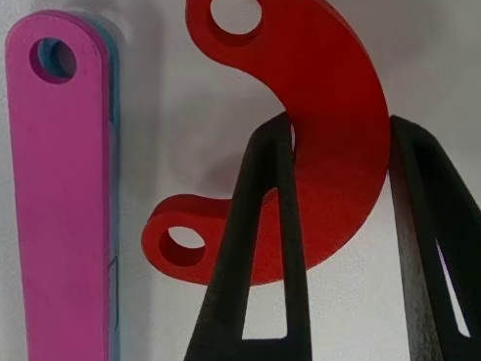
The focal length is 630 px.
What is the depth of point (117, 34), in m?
0.134
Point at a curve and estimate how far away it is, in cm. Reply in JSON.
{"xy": [314, 112], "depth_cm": 12.1}
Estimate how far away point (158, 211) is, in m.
0.147
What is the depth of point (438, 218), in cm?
10.8
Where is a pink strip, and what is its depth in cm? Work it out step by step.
Position in the image: (61, 237)
Edge pixels: (19, 243), (108, 241)
Span in the image = √((108 − 19)² + (243 − 241)²) = 89 px
Physical span ≈ 2.1 cm
Depth = focal length × physical span / span in the image = 630 × 2.1 / 89 = 14.9 cm
